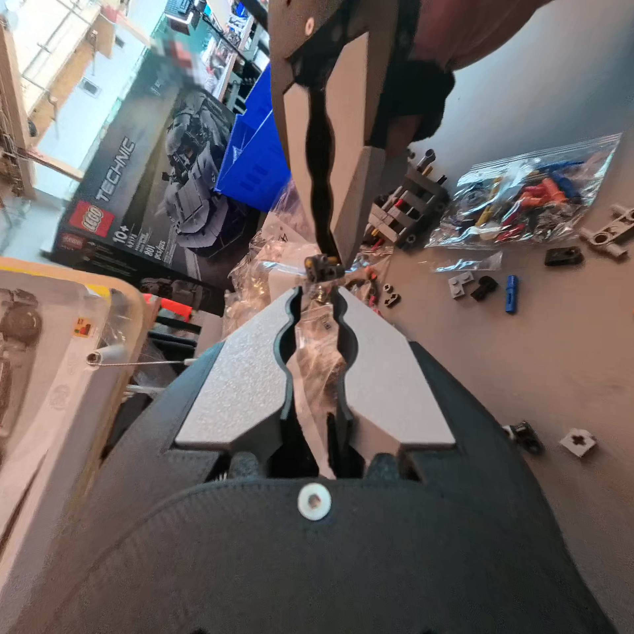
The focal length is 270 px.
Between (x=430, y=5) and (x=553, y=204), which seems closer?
(x=430, y=5)

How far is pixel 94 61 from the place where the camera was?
5.00 m

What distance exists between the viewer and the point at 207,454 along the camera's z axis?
0.199 feet

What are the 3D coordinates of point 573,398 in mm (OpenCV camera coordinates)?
(128, 41, 133)

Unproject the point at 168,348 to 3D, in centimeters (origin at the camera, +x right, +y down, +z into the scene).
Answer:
(-66.6, 14.3, 119.5)

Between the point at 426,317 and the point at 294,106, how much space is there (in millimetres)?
163

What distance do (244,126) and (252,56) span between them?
2.83m

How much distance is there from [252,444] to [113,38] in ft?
26.12

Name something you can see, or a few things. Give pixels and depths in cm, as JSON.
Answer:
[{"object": "blue bin", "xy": [254, 164], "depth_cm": 41.8}]

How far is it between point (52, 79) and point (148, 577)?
24.595 ft

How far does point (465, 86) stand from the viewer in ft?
0.81

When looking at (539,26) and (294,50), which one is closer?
(294,50)

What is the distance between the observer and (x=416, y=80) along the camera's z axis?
121mm

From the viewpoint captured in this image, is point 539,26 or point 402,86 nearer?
point 402,86

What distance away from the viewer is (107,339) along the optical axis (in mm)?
236

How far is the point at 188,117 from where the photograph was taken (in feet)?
1.59

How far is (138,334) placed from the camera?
0.804ft

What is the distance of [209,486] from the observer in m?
0.05
